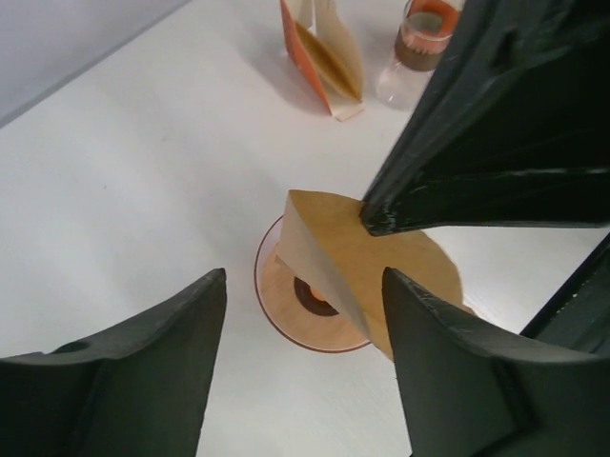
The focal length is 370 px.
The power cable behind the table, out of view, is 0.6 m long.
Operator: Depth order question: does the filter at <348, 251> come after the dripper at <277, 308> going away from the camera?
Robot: No
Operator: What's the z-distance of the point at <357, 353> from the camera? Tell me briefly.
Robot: The camera depth at the point at <357, 353> is 46 cm.
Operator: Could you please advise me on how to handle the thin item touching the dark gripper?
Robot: Grip it lightly by its upper edge so that it doesn't crumple or tear.
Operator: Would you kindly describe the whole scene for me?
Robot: Dark gripper fingers reach in over a white surface, with a tan paper coffee filter by them, above a round, clear-rimmed vessel that looks orange and brown inside. Further back are a folded tan and orange-red object and a clear container with an orange-brown upper part.
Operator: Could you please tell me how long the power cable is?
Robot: It is 0.6 m long.
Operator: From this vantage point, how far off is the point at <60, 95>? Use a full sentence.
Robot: From where the picture was taken, the point at <60, 95> is about 56 cm away.
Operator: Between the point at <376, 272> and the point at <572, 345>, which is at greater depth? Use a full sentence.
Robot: Ranking the point at <376, 272> and the point at <572, 345> by depth, the farther comes out as the point at <572, 345>.
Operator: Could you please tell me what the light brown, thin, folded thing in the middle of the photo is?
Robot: It appears to be a paper coffee filter.
